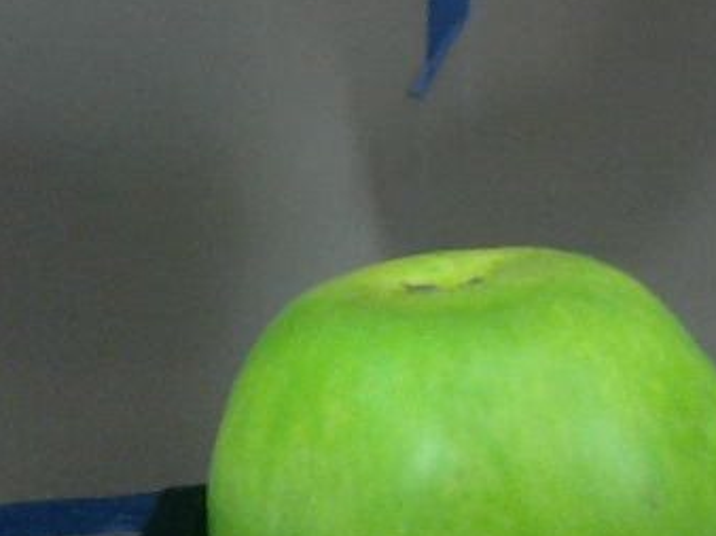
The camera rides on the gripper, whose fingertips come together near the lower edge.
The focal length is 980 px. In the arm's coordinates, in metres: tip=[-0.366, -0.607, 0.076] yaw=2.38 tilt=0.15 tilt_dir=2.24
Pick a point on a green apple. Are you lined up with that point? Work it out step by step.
Green apple: at (484, 458)
Where the gripper would land: (484, 513)
Offset right in the picture ≈ -0.002 m
Offset up in the picture ≈ 0.015 m
Picture right, in the arm's axes = (cos(yaw), sin(yaw)) = (cos(2.38), sin(2.38)) = (-0.724, 0.690)
Picture up, in the arm's axes = (-sin(yaw), cos(yaw)) = (-0.690, -0.724)
Move = offset right × picture right + offset up × picture up = -0.002 × (-0.724, 0.690) + 0.015 × (-0.690, -0.724) = (-0.009, -0.012) m
Goal = tip + move = (-0.366, -0.607) + (-0.009, -0.012) = (-0.375, -0.619) m
Length of the move = √((-0.009)² + (-0.012)²) = 0.015 m
Lined up (within 0.02 m)? 0.015 < 0.02, so yes
